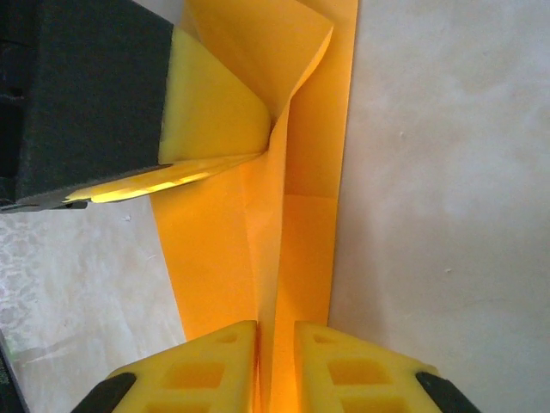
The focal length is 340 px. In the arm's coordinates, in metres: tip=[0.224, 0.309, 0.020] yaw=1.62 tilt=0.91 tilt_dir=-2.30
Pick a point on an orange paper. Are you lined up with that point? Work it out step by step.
Orange paper: pixel (247, 234)
Spot straight below the gripper: (277, 338)
Offset right in the picture ≈ -0.021 m
Offset up in the picture ≈ 0.030 m
Picture right, in the arm's axes = (cos(yaw), sin(yaw)) = (cos(1.62), sin(1.62)) = (-0.049, 0.999)
Picture up, in the arm's axes = (-sin(yaw), cos(yaw)) = (-0.999, -0.049)
Move = offset right * picture right + offset up * picture up = -0.021 * (-0.049, 0.999) + 0.030 * (-0.999, -0.049) = (-0.029, -0.022) m
New position = tip + move = (0.224, 0.309) + (-0.029, -0.022) = (0.195, 0.287) m
Length of the move = sqrt((-0.029)^2 + (-0.022)^2) = 0.036 m
Lined up (within 0.02 m)? 0.036 >= 0.02, so no
